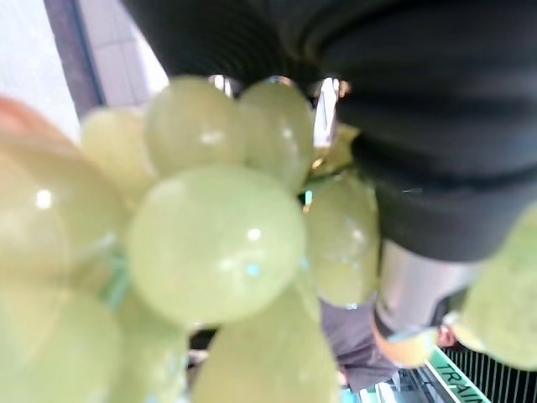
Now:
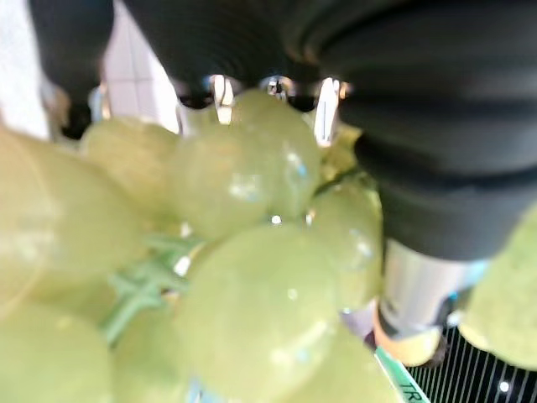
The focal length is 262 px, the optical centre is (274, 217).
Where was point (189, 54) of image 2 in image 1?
on the gripper
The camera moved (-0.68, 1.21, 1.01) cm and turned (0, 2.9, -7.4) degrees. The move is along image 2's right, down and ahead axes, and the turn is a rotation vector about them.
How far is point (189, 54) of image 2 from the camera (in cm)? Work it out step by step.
Match in image 1: it moves with the camera, so can't triangulate
Depth: about 6.7 cm
